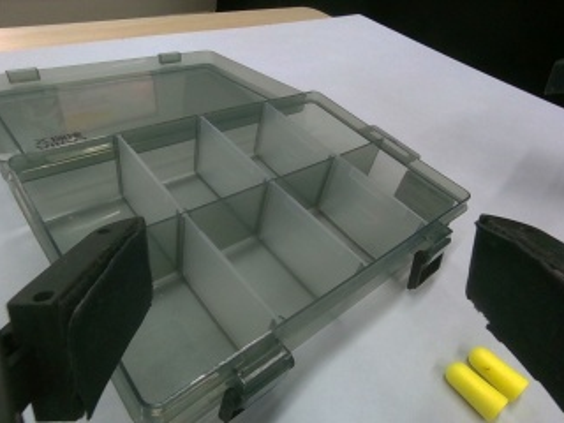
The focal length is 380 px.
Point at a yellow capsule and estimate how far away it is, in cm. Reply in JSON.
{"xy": [487, 400], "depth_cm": 15.9}
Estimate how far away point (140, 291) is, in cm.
8.6
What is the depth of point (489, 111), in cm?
42.0
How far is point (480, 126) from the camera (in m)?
0.388
